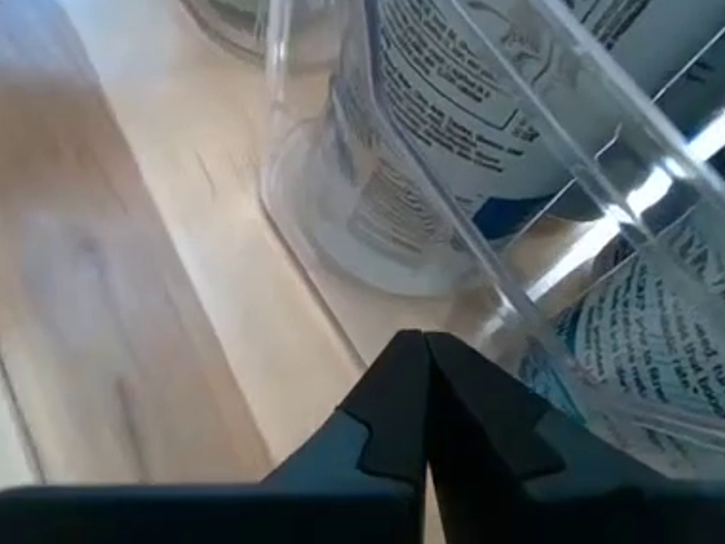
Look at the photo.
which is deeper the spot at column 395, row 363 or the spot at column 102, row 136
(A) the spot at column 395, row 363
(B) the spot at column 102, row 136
(B) the spot at column 102, row 136
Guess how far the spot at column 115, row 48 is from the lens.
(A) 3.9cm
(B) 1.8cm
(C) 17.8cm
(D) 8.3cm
(C) 17.8cm
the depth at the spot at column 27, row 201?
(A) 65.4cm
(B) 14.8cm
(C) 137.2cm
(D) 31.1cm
(B) 14.8cm
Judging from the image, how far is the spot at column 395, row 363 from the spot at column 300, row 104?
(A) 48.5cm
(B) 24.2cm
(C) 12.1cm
(C) 12.1cm
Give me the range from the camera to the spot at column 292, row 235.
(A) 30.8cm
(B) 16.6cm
(B) 16.6cm
